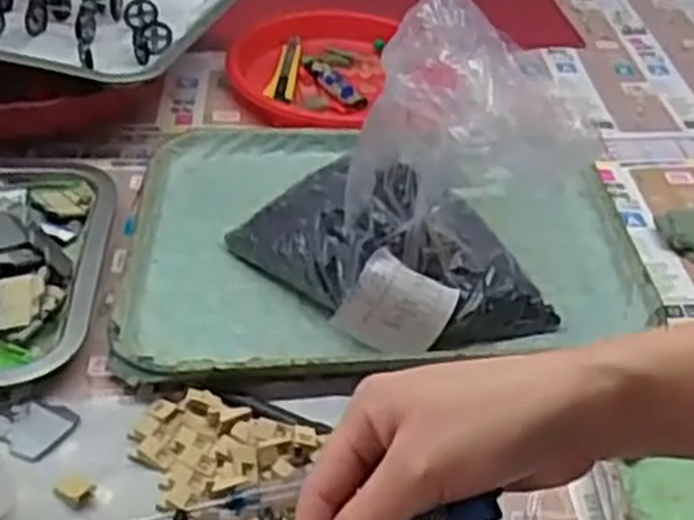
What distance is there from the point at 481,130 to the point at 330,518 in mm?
244

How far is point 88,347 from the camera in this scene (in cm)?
58.3

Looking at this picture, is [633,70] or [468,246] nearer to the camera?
[468,246]

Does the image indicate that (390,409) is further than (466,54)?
No

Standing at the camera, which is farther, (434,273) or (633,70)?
(633,70)

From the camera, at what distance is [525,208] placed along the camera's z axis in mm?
686

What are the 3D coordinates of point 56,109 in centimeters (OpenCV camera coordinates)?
(-22.3, -11.8, 73.1)

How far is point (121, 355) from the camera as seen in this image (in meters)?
0.56

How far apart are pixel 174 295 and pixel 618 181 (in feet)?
1.24

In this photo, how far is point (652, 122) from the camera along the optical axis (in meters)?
0.85

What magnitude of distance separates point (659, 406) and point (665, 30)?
2.621 ft

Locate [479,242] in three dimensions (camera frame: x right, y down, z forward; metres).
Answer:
(0.090, -0.012, 0.614)

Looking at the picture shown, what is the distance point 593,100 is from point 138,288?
0.49 m

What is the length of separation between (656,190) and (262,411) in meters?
0.40

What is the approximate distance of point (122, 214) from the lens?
27.32 inches

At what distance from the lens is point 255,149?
0.75 meters

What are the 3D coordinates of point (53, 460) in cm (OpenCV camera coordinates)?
(-15.3, 10.4, 51.0)

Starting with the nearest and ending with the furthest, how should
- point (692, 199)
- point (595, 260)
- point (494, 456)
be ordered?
1. point (494, 456)
2. point (595, 260)
3. point (692, 199)

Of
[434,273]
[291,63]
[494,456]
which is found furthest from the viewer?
[291,63]

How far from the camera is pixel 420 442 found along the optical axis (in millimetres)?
302

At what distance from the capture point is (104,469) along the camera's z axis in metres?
0.51

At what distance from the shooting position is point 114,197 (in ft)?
2.28

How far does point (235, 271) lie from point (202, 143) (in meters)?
0.16
